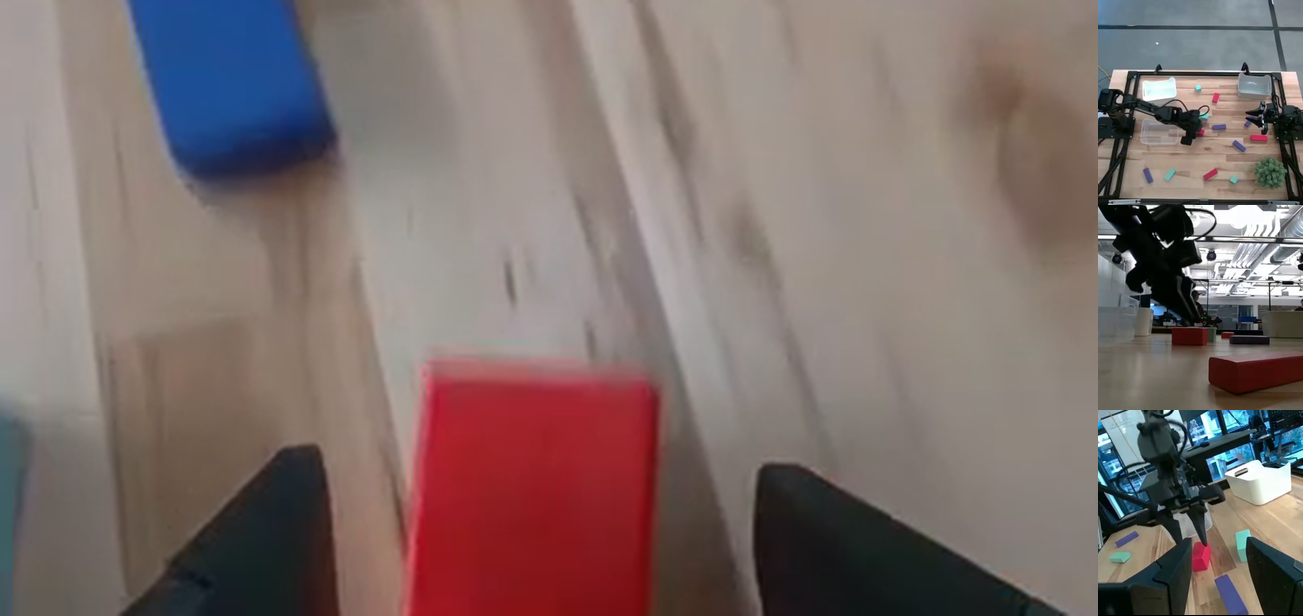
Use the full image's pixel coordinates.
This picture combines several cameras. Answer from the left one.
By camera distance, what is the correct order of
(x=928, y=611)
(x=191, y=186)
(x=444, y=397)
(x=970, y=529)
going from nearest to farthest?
(x=928, y=611) < (x=444, y=397) < (x=970, y=529) < (x=191, y=186)

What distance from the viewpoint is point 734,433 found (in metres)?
0.152

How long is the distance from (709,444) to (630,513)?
0.035 m

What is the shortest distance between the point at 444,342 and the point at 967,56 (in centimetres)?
9.5

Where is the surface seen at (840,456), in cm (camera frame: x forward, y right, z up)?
(15.0, 4.2, -2.1)

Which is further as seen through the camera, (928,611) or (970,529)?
(970,529)

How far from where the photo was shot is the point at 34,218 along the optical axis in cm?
16.8

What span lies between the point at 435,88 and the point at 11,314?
3.00 inches

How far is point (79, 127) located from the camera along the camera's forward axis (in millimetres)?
173

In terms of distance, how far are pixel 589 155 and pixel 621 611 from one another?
0.076 m

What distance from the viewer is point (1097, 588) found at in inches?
5.63

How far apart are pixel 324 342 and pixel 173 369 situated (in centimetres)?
2.4

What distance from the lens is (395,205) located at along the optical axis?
0.166m

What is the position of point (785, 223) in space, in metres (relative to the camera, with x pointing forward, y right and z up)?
(0.161, 0.036, 0.013)

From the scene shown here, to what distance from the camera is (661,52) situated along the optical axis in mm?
172

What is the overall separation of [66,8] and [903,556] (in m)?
0.166

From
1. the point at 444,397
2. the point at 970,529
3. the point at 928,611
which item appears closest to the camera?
the point at 928,611

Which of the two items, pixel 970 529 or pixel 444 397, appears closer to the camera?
pixel 444 397

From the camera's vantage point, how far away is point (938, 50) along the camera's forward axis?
0.169 m

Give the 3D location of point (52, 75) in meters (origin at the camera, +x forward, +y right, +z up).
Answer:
(0.176, -0.084, 0.039)

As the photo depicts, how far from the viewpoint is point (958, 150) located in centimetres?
16.4

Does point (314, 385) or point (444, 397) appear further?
point (314, 385)

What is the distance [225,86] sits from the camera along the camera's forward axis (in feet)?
0.524
